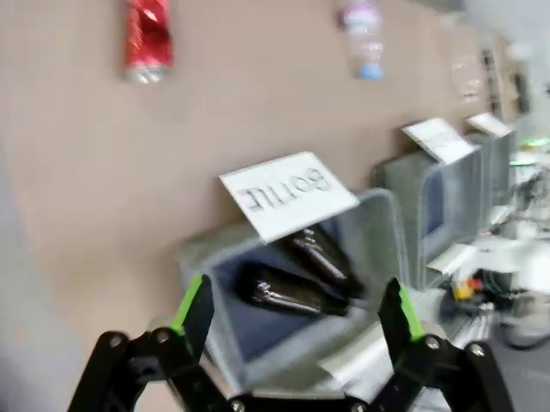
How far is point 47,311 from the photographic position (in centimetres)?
26.9

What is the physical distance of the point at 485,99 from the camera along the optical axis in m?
0.805

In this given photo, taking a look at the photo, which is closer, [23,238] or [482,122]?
[23,238]

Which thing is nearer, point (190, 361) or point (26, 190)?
point (190, 361)

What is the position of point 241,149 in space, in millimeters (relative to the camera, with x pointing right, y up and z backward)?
(-41, 75, -376)

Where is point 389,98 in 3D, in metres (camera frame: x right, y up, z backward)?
(0.210, 0.206, -0.519)

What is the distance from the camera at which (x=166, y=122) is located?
321 mm

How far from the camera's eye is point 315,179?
371 mm

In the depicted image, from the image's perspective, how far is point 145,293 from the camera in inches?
13.06

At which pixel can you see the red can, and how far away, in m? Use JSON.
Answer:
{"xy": [148, 43], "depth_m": 0.254}

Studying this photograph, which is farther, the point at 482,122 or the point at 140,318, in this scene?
the point at 482,122

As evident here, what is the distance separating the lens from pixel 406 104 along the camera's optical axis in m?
0.551

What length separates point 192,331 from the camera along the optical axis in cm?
11.1

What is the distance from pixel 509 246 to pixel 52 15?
1156 millimetres

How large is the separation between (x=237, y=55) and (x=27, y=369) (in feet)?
1.555

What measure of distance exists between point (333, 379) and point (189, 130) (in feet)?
1.175

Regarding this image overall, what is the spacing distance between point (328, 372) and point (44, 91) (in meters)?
0.477

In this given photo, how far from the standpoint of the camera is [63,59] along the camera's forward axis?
0.245m
